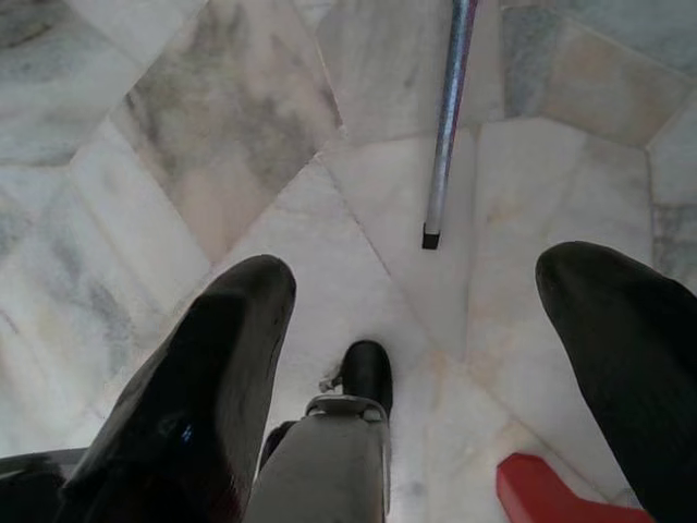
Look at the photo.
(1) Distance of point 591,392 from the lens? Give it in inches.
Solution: 3.3
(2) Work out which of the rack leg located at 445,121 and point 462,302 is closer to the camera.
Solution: rack leg located at 445,121
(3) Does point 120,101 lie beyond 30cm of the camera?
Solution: Yep.
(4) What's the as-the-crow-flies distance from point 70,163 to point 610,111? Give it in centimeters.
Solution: 83.3
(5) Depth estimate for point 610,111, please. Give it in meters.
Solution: 0.623
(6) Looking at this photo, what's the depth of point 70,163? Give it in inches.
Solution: 28.5
